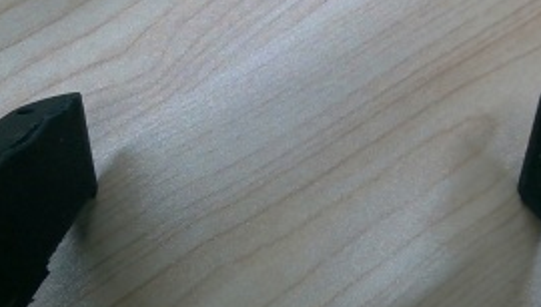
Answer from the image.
Looking through the camera, the point at column 509, row 261 is about 93 mm away.
Between the point at column 283, row 59 and the point at column 473, row 171, the distance is 52 mm.
The distance from the point at column 5, row 197 to the point at column 319, row 161 is 62 mm.
